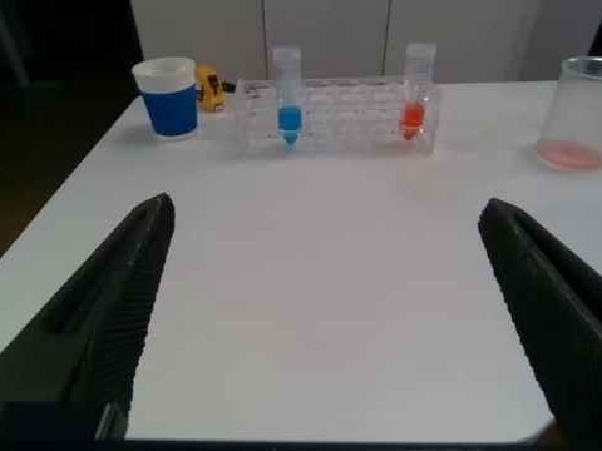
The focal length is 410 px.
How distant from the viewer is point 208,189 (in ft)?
1.44

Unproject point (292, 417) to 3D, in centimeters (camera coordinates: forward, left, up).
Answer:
(23.7, 0.5, -11.3)

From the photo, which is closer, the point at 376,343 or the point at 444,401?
the point at 444,401

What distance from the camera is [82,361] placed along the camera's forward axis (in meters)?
0.07

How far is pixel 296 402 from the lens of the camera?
0.24 meters

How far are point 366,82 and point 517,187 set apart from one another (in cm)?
21.0

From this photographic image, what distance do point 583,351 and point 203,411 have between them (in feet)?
0.71

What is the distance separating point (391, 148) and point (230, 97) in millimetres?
302

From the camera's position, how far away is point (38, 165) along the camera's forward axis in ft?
6.63

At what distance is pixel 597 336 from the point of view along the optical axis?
0.243 feet

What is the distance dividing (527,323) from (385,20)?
1.37m

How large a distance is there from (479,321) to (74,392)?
0.929 feet

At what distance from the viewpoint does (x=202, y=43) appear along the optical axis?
1.22 meters

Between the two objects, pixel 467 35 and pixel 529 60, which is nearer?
pixel 467 35

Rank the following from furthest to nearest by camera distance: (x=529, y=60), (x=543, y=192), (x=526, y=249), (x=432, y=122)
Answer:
(x=529, y=60), (x=432, y=122), (x=543, y=192), (x=526, y=249)

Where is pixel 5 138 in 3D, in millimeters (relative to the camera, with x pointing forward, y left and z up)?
(2278, 1713, 506)

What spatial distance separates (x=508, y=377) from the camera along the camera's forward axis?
0.26 meters

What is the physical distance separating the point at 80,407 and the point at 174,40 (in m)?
1.30

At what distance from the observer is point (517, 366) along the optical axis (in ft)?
0.86

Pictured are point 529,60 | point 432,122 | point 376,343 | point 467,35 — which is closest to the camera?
point 376,343

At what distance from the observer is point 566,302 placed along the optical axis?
0.270ft

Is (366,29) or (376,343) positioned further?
(366,29)

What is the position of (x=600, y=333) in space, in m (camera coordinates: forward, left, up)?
(0.074, -0.054, -0.020)
